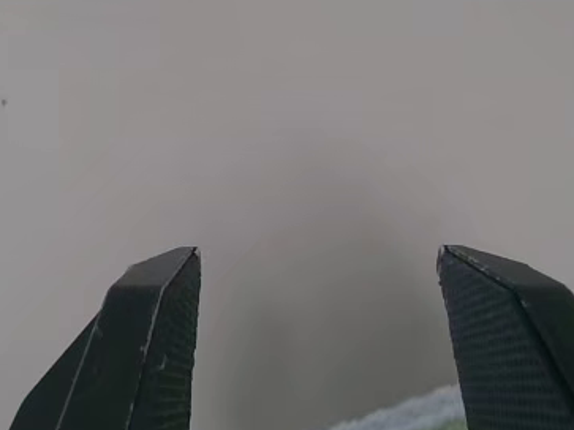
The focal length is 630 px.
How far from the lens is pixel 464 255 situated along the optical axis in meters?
0.10

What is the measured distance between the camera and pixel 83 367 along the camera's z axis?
6.7 cm

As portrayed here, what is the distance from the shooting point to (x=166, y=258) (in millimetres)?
96

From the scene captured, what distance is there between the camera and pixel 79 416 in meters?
0.06

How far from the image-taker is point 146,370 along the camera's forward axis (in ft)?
0.22
